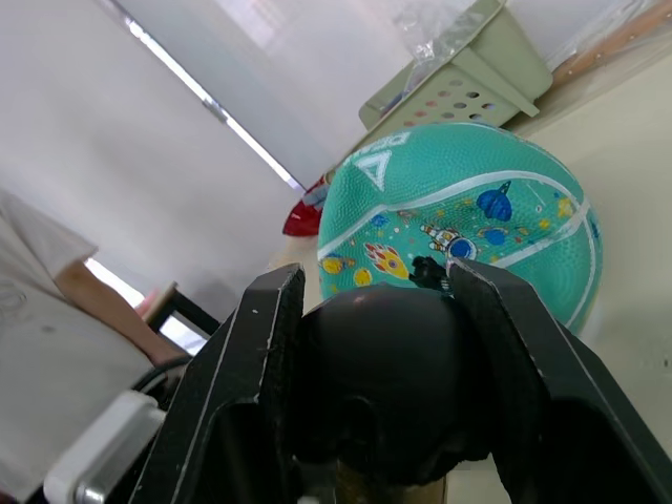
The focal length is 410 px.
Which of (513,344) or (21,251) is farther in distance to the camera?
(21,251)

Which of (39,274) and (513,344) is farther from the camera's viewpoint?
(39,274)

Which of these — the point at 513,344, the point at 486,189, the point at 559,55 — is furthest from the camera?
the point at 559,55

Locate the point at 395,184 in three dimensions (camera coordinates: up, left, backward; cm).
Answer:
(3.7, -3.3, -23.4)

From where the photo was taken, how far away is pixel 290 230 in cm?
83.6

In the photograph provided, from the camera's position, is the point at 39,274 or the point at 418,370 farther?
the point at 39,274

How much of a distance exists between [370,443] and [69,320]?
963 millimetres

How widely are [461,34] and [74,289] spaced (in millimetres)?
850

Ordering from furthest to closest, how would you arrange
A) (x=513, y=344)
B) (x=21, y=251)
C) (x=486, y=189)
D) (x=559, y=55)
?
(x=21, y=251) > (x=559, y=55) > (x=486, y=189) > (x=513, y=344)

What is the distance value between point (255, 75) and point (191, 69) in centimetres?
18.6

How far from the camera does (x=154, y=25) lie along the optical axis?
94.1 cm

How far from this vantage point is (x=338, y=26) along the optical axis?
2.487ft

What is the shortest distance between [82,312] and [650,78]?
100.1cm

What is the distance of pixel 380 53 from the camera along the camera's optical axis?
29.70 inches

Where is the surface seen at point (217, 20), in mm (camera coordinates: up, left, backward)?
(488, 253, -868)

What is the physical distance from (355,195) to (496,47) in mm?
279

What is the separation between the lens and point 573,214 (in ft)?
0.647

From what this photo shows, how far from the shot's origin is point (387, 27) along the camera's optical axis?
71.3 centimetres

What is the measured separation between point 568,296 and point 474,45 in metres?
0.312

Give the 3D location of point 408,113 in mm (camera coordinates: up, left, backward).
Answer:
(154, -82, -467)

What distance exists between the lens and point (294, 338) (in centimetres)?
7.7

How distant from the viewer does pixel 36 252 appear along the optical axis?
2.697 ft

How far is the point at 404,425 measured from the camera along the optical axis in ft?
0.215
